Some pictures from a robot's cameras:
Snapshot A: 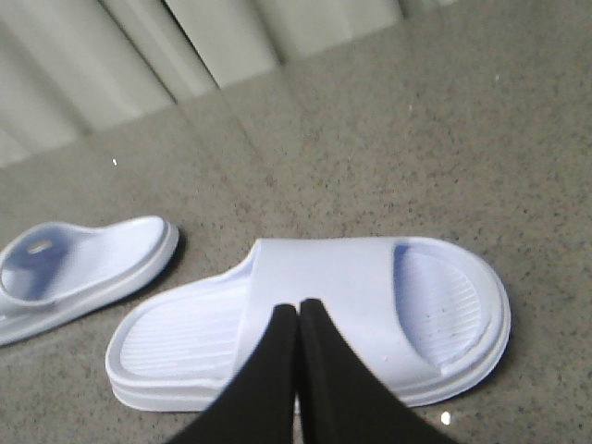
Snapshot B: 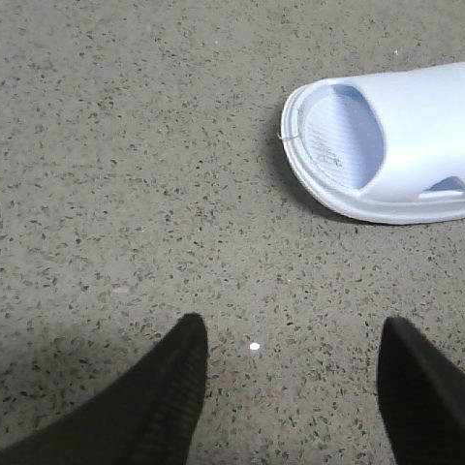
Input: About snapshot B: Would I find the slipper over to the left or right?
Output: right
